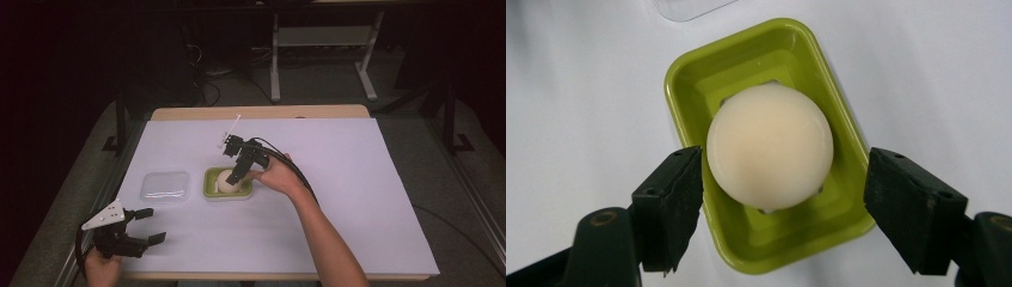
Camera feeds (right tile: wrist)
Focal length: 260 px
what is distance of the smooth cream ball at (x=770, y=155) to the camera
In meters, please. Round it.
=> Roughly 0.13 m.
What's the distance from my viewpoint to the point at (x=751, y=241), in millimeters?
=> That's 149 mm.
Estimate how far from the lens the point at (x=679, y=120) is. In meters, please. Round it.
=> 0.15 m or so.
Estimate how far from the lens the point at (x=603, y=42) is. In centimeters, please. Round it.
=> Maybe 20 cm.
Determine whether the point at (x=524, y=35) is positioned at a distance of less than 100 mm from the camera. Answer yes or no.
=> No.
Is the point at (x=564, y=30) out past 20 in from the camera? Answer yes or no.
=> No.
